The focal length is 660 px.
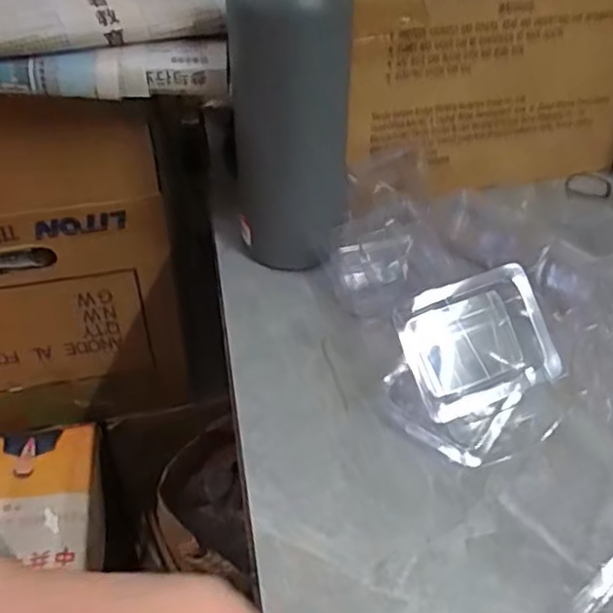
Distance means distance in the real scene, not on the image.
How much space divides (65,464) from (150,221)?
0.276m

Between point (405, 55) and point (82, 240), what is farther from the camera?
point (82, 240)

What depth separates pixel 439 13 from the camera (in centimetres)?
49.1

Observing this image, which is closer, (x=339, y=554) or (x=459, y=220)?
(x=339, y=554)

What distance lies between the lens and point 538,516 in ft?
1.223

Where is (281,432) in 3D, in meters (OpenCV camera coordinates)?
(-0.016, 0.078, 0.422)

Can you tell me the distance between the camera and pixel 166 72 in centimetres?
46.7

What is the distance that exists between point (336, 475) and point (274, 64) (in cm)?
27.7

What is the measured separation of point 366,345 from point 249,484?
0.426ft

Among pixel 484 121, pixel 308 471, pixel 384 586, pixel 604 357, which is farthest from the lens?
pixel 484 121

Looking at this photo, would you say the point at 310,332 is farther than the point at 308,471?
Yes

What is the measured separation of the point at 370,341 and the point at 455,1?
10.48 inches

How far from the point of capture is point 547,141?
0.596 m

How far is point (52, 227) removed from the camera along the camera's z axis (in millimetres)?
632

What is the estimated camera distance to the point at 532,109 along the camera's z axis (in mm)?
571

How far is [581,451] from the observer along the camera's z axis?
396 mm

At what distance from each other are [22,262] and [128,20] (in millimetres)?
333

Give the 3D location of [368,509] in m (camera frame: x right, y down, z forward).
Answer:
(0.035, 0.113, 0.379)

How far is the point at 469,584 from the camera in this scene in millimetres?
351

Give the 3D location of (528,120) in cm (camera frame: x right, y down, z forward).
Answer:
(19.9, -16.6, 57.8)

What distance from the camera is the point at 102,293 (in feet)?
2.312

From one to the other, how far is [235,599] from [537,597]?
16.6 centimetres

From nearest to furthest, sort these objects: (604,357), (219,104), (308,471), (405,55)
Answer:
(308,471)
(604,357)
(405,55)
(219,104)
